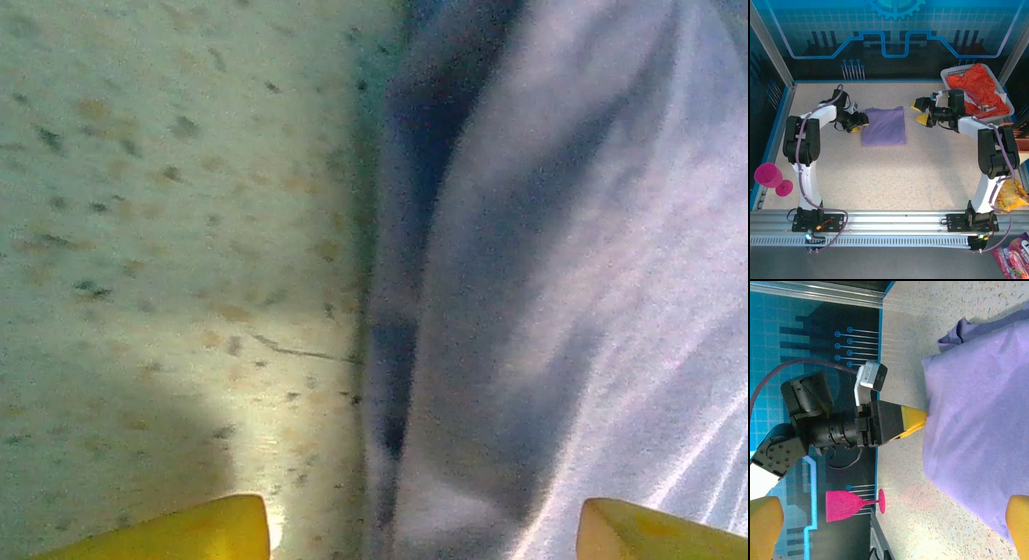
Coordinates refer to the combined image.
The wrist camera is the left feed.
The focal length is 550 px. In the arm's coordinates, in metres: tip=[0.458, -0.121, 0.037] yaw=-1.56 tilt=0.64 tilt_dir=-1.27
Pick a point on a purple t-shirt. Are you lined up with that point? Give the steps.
Purple t-shirt: pixel (626, 311)
Spot straight below the gripper: (422, 526)
Gap right in the image: about 0.033 m
Gap up in the image: about 0.035 m
Image right, in the arm's axes = (cos(yaw), sin(yaw)) = (cos(-1.56), sin(-1.56)) = (0.011, -1.000)
Image up, in the arm's axes = (-sin(yaw), cos(yaw)) = (1.000, 0.011)
Move = gap right * image right + gap up * image up = 0.033 * (0.011, -1.000) + 0.035 * (1.000, 0.011) = (0.035, -0.033) m
Goal = tip + move = (0.458, -0.121) + (0.035, -0.033) = (0.493, -0.154) m
Distance to move = sqrt(0.035^2 + (-0.033)^2) = 0.048 m
Lined up (within 0.02 m)? 0.048 >= 0.02, so no
